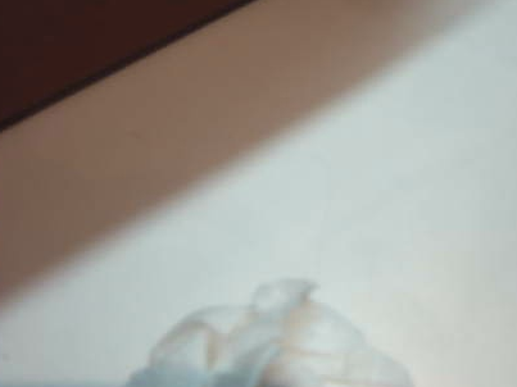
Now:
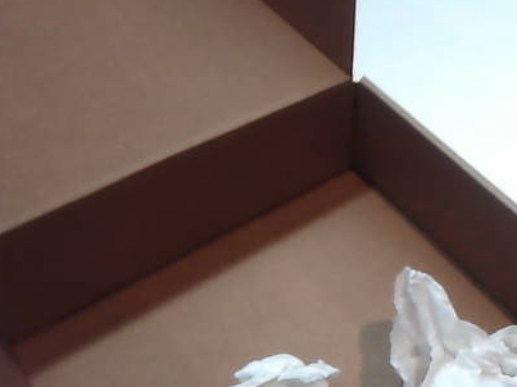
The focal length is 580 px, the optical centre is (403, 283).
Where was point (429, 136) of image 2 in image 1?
out of view
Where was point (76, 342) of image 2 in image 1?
out of view
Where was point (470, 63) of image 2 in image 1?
out of view
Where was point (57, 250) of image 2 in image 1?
out of view
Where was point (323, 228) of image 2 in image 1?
out of view
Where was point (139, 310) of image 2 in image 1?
out of view
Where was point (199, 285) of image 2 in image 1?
out of view
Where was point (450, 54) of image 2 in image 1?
out of view
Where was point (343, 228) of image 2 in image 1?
out of view
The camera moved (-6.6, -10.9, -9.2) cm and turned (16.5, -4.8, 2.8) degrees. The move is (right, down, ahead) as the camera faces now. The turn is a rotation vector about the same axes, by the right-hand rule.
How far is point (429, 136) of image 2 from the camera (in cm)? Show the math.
In image 1: out of view, so can't triangulate
Estimated depth ≈ 27.4 cm
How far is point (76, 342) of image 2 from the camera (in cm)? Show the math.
In image 1: out of view, so can't triangulate
Estimated depth ≈ 26.2 cm
